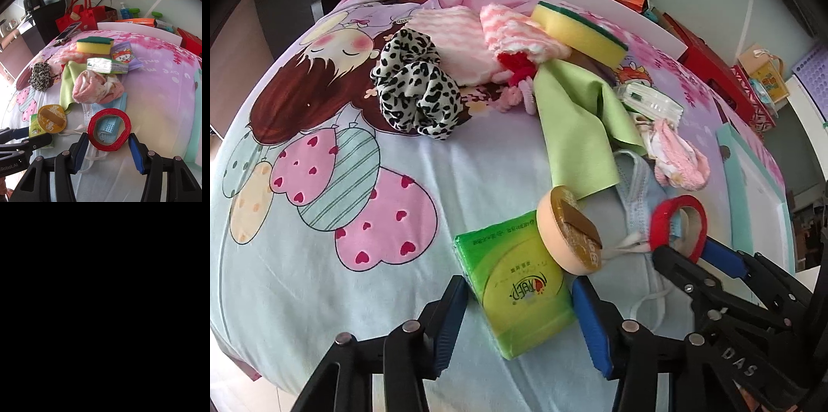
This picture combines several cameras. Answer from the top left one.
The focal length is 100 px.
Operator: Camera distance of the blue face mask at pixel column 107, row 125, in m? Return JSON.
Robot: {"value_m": 0.113}
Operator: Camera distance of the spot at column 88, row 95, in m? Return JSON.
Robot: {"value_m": 0.095}
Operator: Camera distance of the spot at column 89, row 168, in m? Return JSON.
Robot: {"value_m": 0.109}
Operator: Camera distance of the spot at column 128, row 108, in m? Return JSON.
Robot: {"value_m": 0.145}
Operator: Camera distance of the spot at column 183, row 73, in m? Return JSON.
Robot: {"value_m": 0.168}
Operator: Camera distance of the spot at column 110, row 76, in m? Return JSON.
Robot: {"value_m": 0.139}
